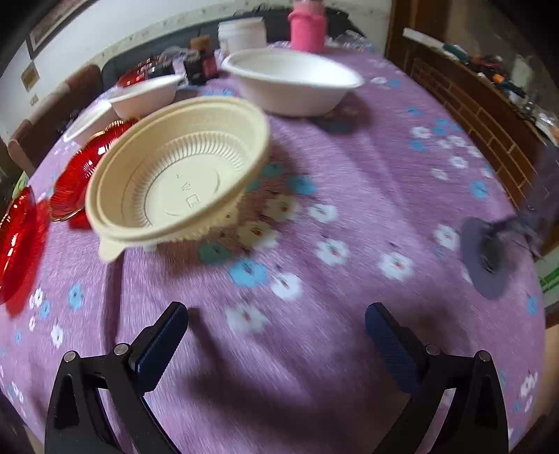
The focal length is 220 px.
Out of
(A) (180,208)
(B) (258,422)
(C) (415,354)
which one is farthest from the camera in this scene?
(A) (180,208)

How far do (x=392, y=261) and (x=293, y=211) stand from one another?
76 millimetres

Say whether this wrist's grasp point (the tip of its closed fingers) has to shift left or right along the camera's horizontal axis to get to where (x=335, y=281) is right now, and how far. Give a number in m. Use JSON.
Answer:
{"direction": "right", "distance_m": 0.034}

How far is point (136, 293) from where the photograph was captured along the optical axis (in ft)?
0.398

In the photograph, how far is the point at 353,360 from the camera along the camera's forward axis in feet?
0.341

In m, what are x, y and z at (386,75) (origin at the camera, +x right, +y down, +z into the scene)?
(0.207, -0.310, 0.273)

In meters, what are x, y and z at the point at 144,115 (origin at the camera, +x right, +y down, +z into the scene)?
(-0.185, -0.175, 0.220)

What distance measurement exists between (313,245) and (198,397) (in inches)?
4.65

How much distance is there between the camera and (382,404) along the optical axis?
0.292ft

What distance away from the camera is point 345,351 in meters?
0.106

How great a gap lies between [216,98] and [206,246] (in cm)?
13.6

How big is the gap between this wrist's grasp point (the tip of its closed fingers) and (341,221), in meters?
0.067

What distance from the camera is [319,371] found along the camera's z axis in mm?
103

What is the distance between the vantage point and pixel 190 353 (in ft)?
0.347

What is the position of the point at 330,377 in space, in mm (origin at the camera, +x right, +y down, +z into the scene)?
(31, 77, 101)

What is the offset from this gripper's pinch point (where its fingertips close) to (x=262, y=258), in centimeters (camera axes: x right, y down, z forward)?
(-1.0, -2.6, 0.3)

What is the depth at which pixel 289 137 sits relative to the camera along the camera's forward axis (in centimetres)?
18.5

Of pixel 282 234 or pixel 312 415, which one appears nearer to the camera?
pixel 312 415

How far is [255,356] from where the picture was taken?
10.7 cm

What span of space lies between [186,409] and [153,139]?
0.217 m

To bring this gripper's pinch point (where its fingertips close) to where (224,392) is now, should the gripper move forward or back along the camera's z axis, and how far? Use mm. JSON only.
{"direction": "back", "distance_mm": 33}

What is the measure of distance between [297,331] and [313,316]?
0.012m

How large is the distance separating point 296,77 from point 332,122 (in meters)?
0.094

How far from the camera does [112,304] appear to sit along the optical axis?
0.381ft

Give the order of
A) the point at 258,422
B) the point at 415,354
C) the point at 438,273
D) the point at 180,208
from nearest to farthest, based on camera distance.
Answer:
the point at 415,354, the point at 258,422, the point at 438,273, the point at 180,208

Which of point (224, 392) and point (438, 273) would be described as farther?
point (438, 273)
